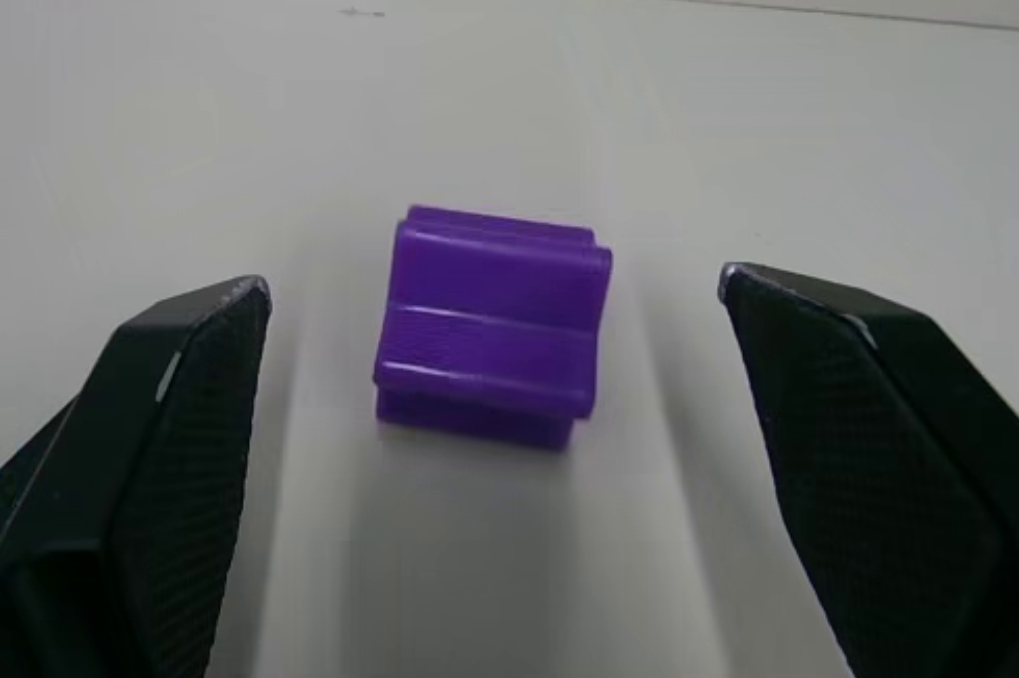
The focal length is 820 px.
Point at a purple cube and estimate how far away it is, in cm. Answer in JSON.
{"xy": [495, 298], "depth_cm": 11.8}
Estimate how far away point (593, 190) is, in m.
0.17
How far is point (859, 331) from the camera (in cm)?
7.3
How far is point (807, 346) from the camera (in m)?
0.08
